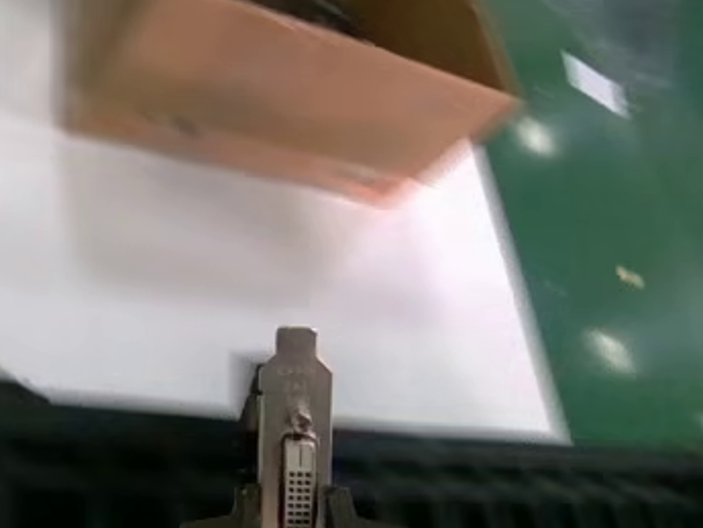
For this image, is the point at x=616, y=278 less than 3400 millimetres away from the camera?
yes
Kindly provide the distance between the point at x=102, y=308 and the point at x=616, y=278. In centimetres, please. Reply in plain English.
The segment joining the point at x=102, y=308 and the point at x=616, y=278 has a length of 211.8 centimetres.
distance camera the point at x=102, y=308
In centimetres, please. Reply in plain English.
The point at x=102, y=308 is at a depth of 51.5 centimetres.
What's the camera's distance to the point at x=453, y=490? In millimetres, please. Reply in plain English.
The point at x=453, y=490 has a depth from the camera of 456 millimetres.
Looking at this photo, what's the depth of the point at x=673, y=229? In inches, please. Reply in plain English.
The z-distance from the camera to the point at x=673, y=229 is 110.1 inches.
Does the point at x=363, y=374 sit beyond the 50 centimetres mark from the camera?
yes
